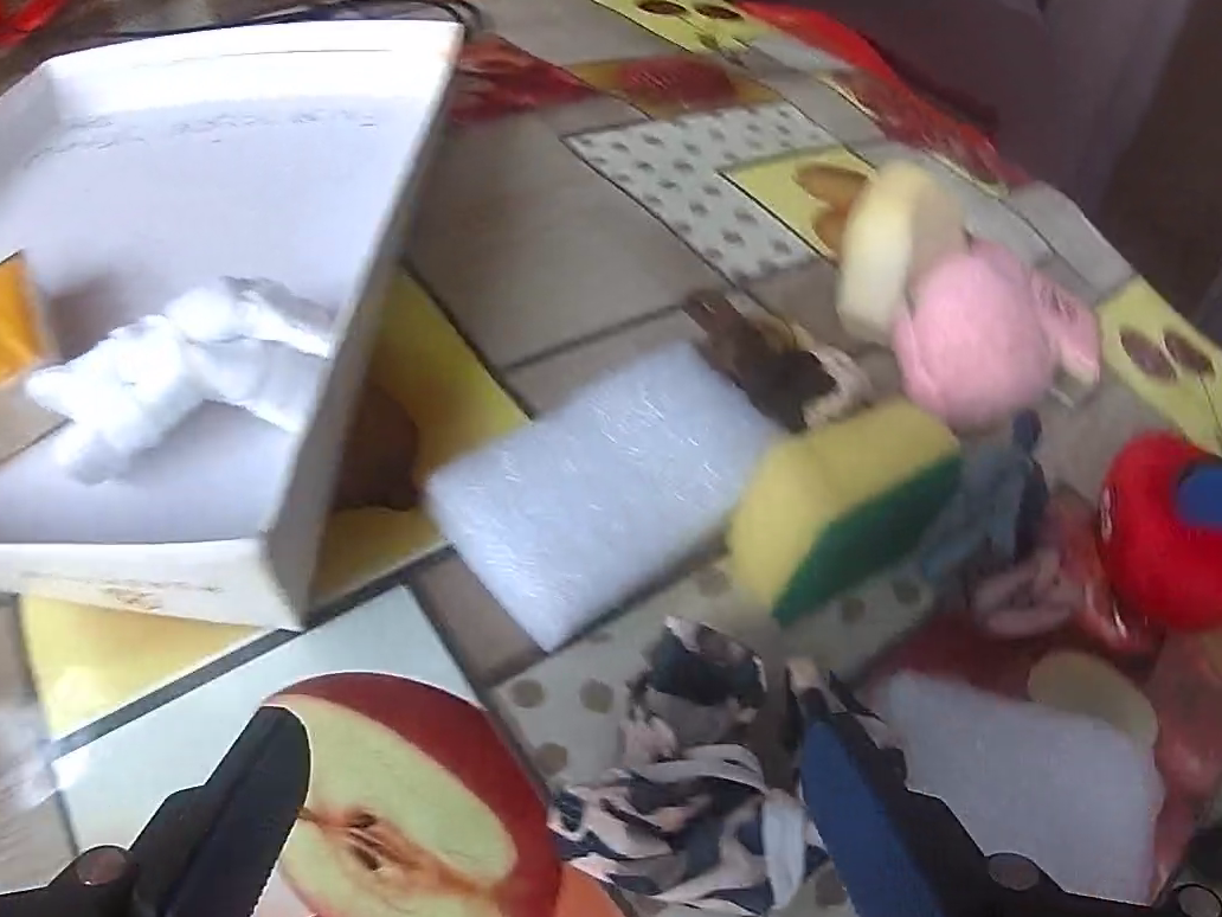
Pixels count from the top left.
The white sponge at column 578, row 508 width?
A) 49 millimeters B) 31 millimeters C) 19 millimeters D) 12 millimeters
A) 49 millimeters
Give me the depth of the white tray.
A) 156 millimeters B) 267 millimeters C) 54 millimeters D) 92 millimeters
B) 267 millimeters
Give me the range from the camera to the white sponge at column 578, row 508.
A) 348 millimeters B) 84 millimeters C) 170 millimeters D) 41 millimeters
C) 170 millimeters
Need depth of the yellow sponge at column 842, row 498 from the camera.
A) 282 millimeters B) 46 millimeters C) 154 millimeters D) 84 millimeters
C) 154 millimeters
